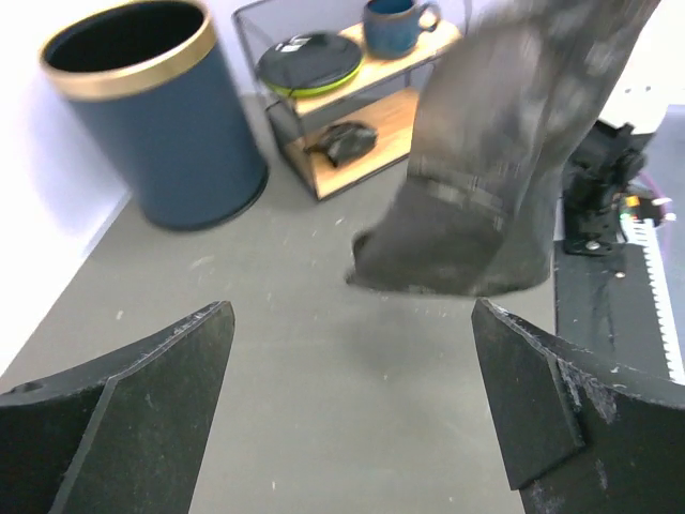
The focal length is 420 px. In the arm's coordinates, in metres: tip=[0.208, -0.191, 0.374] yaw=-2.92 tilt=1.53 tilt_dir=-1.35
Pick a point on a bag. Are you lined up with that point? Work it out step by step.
Bag: pixel (492, 170)
Spot straight below the gripper: (407, 486)
Error right in the image ≈ 0.068 m
Error up in the image ≈ 0.083 m
Image right, in the arm's axes = (cos(yaw), sin(yaw)) = (cos(-2.92), sin(-2.92)) = (-0.976, -0.220)
Image up, in the arm's axes = (-sin(yaw), cos(yaw)) = (0.220, -0.976)
Move = error right × image right + error up × image up = 0.068 × (-0.976, -0.220) + 0.083 × (0.220, -0.976) = (-0.048, -0.096) m
New position = tip + move = (0.208, -0.191) + (-0.048, -0.096) = (0.160, -0.287) m
Length of the move = √((-0.048)² + (-0.096)²) = 0.107 m
Lined up (within 0.02 m)? 0.107 ≥ 0.02, so no
